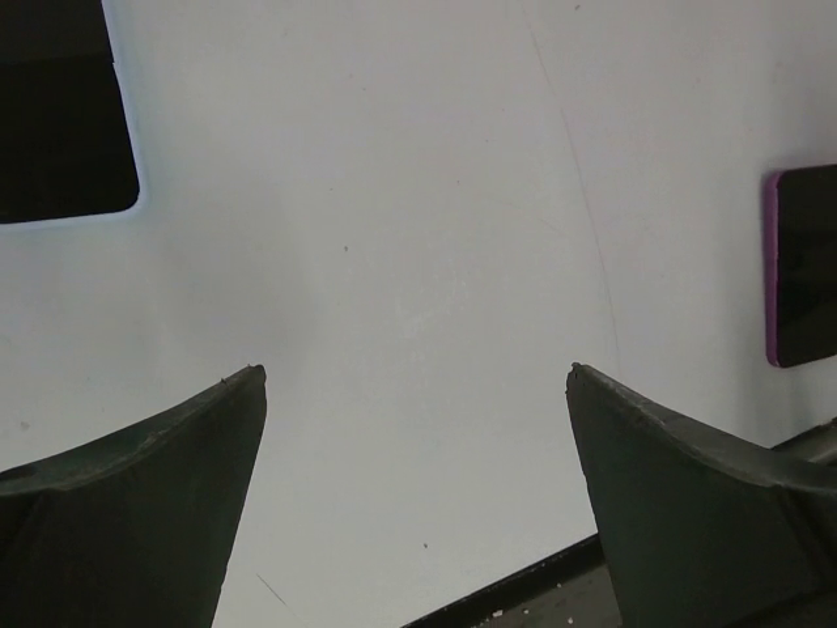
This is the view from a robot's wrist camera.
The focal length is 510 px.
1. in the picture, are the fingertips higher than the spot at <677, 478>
yes
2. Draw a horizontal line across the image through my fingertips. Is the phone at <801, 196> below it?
no
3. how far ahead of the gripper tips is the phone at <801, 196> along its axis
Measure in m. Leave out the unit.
0.215
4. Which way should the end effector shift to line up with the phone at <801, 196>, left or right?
right
